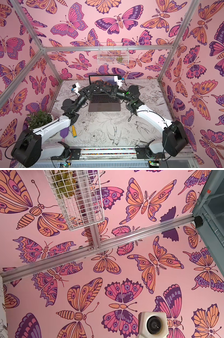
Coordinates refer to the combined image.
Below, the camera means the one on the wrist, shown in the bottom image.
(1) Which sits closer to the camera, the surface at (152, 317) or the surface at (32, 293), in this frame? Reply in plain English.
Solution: That would be the surface at (152, 317).
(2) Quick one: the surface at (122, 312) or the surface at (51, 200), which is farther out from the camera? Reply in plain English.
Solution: Probably the surface at (122, 312).
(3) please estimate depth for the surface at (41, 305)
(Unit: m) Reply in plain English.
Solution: Estimated at 0.806 m.
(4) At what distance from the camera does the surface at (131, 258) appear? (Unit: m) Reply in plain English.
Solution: 0.870 m, roughly.
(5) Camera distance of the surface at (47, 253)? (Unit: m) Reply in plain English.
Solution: I'd estimate 0.826 m.
